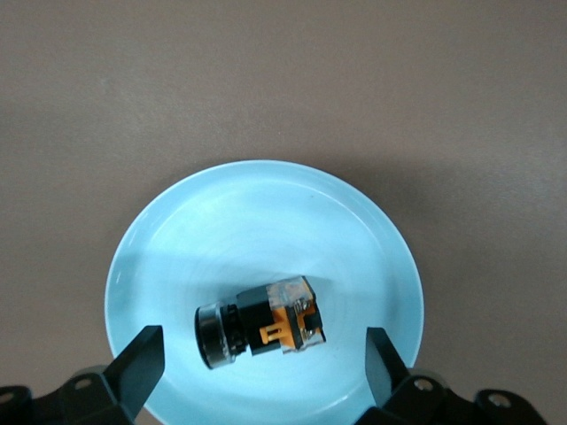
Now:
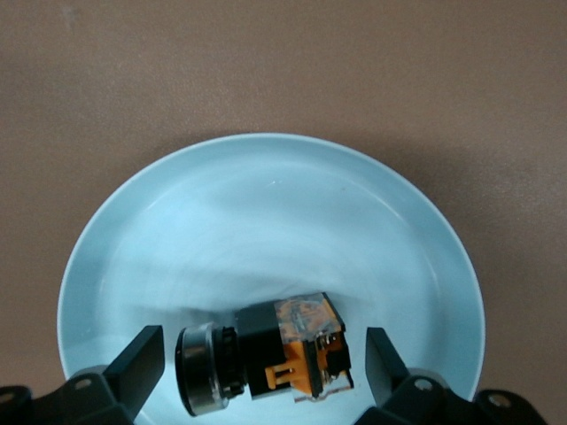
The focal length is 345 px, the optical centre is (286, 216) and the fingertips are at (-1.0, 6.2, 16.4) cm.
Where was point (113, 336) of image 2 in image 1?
[145, 310]
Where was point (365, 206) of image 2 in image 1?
[330, 209]
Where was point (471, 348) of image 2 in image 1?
[415, 310]
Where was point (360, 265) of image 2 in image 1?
[329, 253]
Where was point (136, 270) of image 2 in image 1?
[161, 265]
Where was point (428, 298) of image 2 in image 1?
[381, 276]
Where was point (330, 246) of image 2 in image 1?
[305, 241]
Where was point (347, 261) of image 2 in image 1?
[320, 251]
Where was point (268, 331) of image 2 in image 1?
[260, 303]
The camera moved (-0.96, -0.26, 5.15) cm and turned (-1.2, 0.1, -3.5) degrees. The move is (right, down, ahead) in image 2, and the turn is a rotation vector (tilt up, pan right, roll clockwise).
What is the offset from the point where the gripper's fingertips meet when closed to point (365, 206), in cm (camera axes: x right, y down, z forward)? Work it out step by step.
In image 1: (330, 209)
Lens distortion: small
With the camera's turn undone = (330, 209) rotated by (1.2, -0.1, 3.5) degrees = (330, 204)
Parallax in x = 330 - 365 = -35 px
Pixels from centre = 330 - 286 = 44 px
Depth = (focal length · move right - pixels from centre · move ahead) / parallax = (345 · (-0.96) - 44 · 5.15) / (-35) = (-331.2 - 226.6) / (-35) = -557.8 / (-35) = 15.9 cm
Right of the camera = (x - centre x) · depth / focal length = (365 - 286) · 15.9 / 345 = 3.6 cm
Down from the camera = (y - centre y) · depth / focal length = (206 - 216) · 15.9 / 345 = -0.5 cm
Offset = (right, down, depth) - fingertips = (3.6, -0.5, 15.9) - (-1.0, 6.2, 16.4) = (4.6, -6.7, -0.5) cm
Would the fingertips close on that exact spot? no
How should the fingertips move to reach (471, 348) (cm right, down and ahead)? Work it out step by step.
In image 1: (415, 310)
Lens distortion: small
With the camera's turn undone = (415, 310) rotated by (1.2, -0.1, 3.5) degrees = (408, 310)
Parallax in x = 408 - 471 = -63 px
Pixels from centre = 408 - 286 = 122 px
Depth = (focal length · move right - pixels from centre · move ahead) / parallax = (345 · (-0.96) - 122 · 5.15) / (-63) = (-331.2 - 628.3) / (-63) = -959.5 / (-63) = 15.2 cm
Right of the camera ≈ 8.3 cm
Down from the camera ≈ 5.9 cm
Offset = (right, down, depth) - fingertips = (8.3, 5.9, 15.2) - (-1.0, 6.2, 16.4) = (9.3, -0.3, -1.2) cm
Would the fingertips close on that exact spot? no
